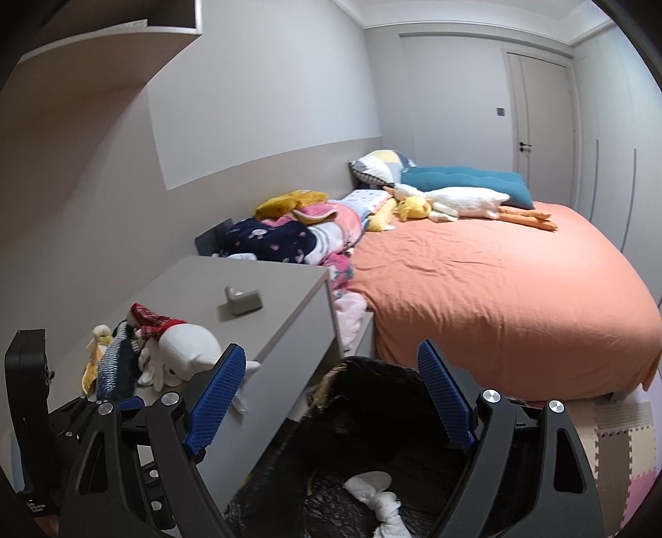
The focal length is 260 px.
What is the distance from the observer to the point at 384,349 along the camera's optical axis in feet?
2.965

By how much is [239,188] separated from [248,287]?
551 millimetres

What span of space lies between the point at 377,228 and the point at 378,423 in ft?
3.582

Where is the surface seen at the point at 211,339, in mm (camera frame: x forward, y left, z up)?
(282, 150, -76)

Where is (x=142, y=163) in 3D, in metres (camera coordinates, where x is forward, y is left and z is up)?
(0.496, 0.518, 0.314)

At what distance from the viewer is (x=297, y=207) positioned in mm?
909

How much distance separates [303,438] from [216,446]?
0.406 ft

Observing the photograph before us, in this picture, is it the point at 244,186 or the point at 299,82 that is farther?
the point at 299,82

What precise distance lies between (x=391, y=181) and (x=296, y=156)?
0.847 m

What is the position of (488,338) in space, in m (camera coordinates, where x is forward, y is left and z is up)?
(0.703, -0.511, -0.196)

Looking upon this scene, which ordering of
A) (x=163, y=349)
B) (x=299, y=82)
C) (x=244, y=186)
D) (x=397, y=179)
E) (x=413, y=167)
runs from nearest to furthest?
(x=163, y=349) → (x=244, y=186) → (x=299, y=82) → (x=397, y=179) → (x=413, y=167)

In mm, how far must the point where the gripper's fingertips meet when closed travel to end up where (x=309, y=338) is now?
344

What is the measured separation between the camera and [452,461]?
13.47 inches

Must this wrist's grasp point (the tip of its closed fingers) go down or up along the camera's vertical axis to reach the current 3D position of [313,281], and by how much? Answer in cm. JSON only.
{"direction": "up", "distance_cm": 3.0}

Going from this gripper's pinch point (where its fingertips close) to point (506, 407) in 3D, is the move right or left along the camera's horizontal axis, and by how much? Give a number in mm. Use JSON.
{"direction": "right", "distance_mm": 57}

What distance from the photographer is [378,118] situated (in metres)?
2.423

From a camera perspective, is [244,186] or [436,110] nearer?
[244,186]

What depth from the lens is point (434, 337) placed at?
0.790 metres

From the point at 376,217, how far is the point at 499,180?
103.6 cm

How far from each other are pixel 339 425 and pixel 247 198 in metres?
0.845

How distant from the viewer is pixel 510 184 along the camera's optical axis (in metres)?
1.390

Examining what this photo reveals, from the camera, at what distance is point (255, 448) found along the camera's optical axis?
0.327 metres

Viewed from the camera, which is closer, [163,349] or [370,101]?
[163,349]

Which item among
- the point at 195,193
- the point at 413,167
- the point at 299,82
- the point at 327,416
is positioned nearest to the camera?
the point at 327,416

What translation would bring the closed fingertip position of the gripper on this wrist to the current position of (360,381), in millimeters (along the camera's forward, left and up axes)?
(235, -42, -120)

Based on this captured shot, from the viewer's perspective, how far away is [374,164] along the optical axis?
175.9 cm

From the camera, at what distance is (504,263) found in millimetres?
898
